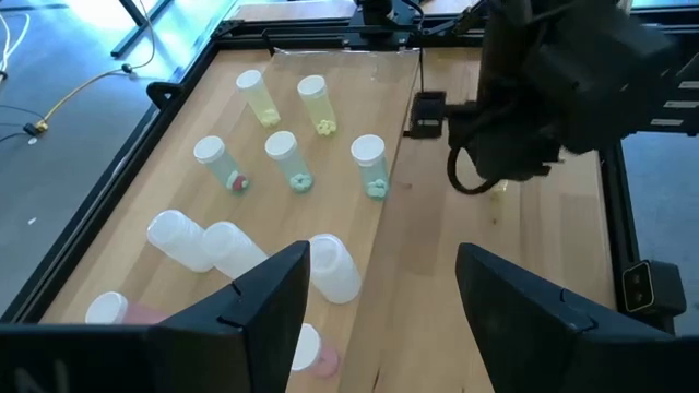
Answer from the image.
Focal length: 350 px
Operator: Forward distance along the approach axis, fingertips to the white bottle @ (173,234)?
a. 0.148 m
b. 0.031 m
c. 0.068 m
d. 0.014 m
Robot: a. 0.148 m
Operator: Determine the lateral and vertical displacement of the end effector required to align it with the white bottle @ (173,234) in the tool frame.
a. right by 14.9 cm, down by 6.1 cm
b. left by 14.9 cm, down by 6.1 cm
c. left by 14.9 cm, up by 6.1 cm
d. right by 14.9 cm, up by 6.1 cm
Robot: b. left by 14.9 cm, down by 6.1 cm
